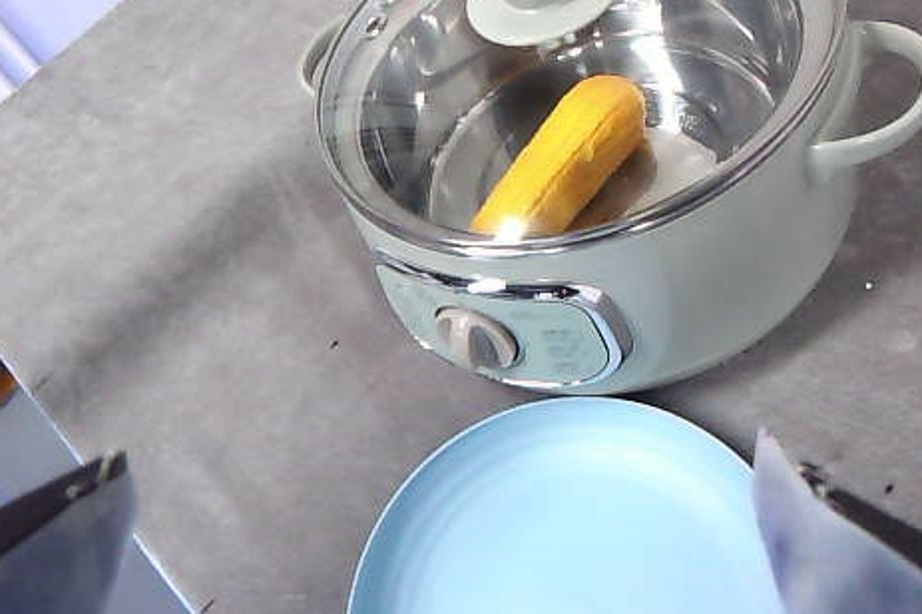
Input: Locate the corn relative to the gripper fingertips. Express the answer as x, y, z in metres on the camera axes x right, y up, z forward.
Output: 0.069, 0.110, 0.305
